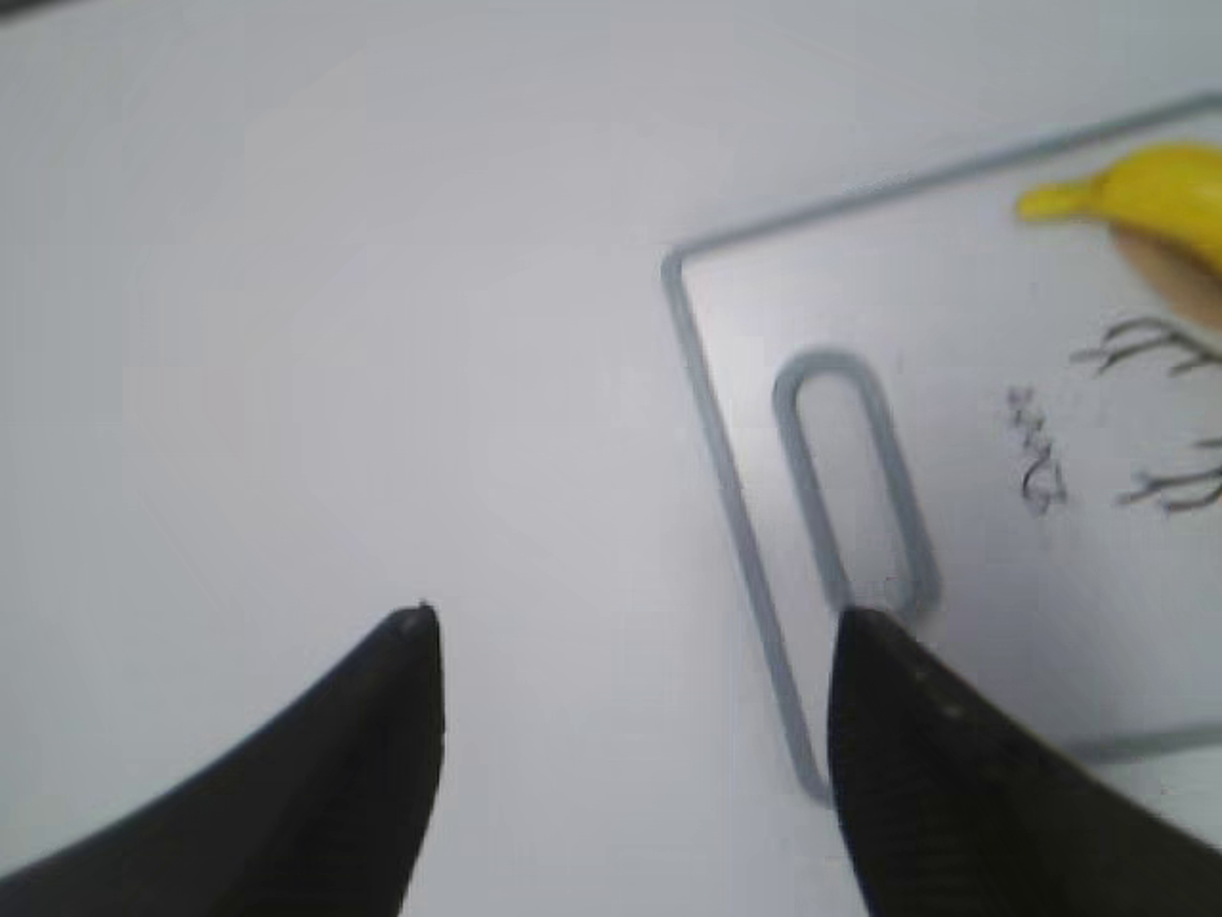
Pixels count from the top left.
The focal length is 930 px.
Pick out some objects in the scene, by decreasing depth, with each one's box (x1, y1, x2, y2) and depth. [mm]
white cutting board: [670, 99, 1222, 774], 329 mm
yellow banana: [1018, 143, 1222, 275], 315 mm

